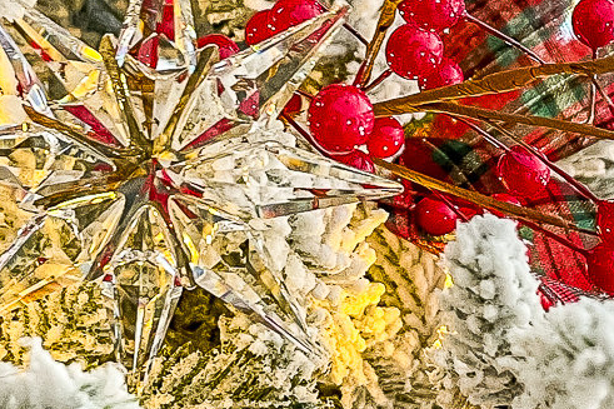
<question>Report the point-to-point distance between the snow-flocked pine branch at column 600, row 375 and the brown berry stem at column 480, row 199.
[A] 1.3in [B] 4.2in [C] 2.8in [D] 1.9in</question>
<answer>A</answer>
